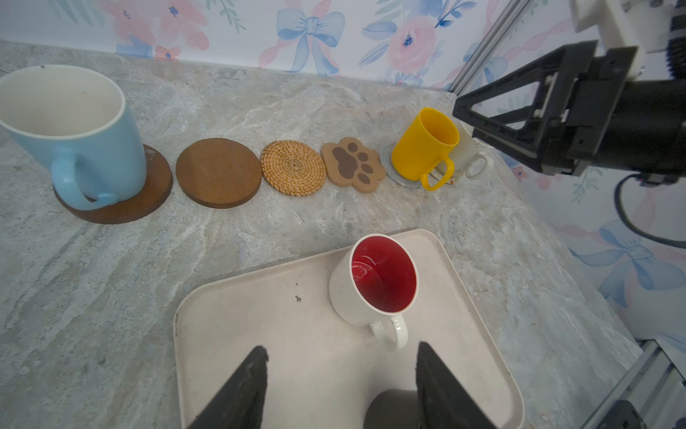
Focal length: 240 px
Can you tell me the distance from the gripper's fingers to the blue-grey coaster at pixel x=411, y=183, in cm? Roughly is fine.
roughly 41 cm

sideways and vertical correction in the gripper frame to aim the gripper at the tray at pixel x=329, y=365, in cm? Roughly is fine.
Move the gripper 1 cm to the left and 17 cm down.

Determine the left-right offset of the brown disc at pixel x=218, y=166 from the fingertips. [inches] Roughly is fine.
About 6 in to the left, I think.

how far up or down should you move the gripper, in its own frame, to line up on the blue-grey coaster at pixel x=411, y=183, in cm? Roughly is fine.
It's 6 cm down in the gripper's frame.

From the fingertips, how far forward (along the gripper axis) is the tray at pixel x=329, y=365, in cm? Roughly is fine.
Close to 12 cm.

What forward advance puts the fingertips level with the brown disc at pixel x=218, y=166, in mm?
275 mm ahead.

